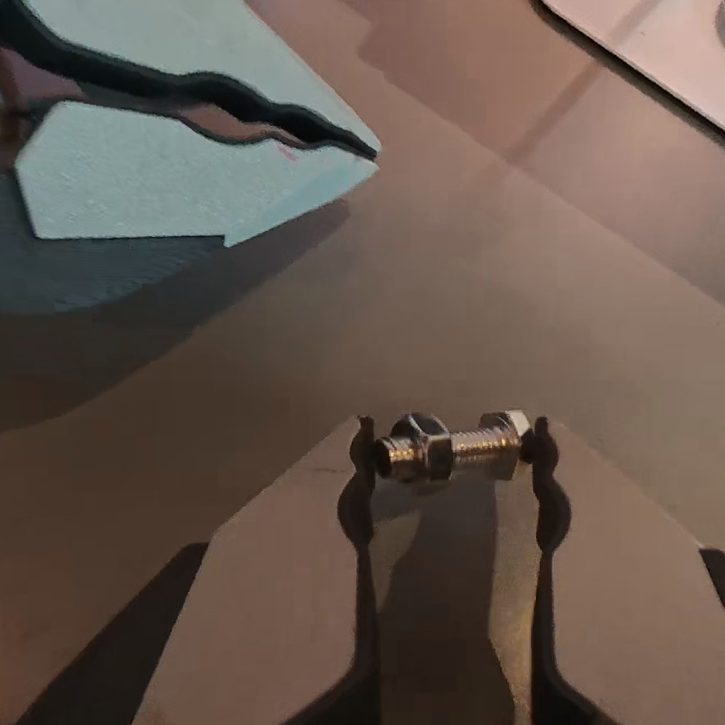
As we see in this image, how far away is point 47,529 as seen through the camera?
0.162 m

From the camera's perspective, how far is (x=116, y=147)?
147mm

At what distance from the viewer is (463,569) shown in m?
0.153

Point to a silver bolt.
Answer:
(480, 449)

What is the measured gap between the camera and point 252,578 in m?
0.086

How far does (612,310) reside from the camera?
0.658 ft

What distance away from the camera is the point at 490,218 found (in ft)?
0.725

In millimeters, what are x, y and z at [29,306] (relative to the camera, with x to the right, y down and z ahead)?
(-64, -9, 137)

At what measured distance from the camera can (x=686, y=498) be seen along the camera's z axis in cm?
16.3

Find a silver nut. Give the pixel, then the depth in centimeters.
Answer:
[426, 453], 12.4 centimeters

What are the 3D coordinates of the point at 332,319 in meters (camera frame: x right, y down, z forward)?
(-0.007, -0.011, 0.197)

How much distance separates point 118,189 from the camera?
147mm
